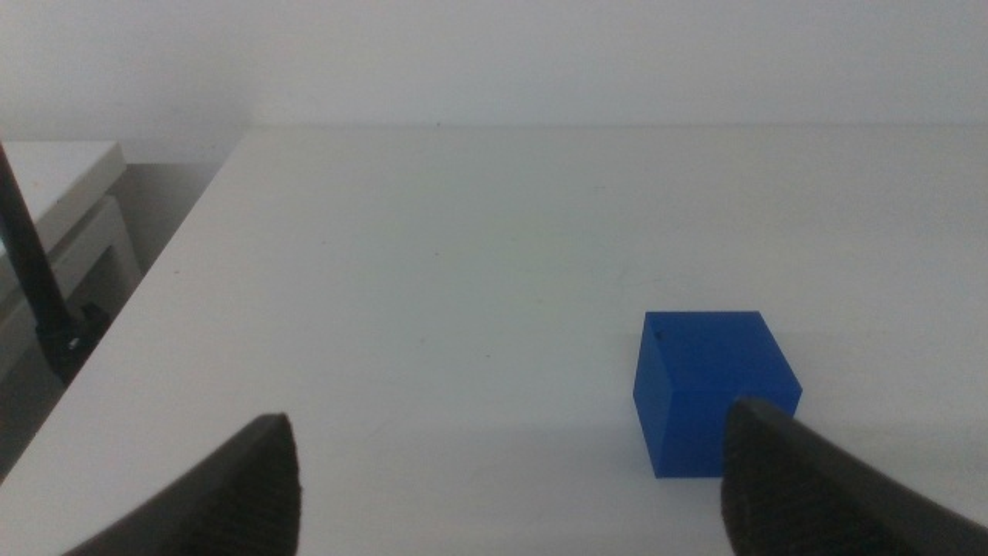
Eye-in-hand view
- If you counted objects on each side of the photo's vertical midline, which side's count, left or right, would include the blue cube near (713,391)?
- right
- If the blue cube near (713,391) were pushed directly toward the centre of the photo, which way would it move in the image, left or right?
- left
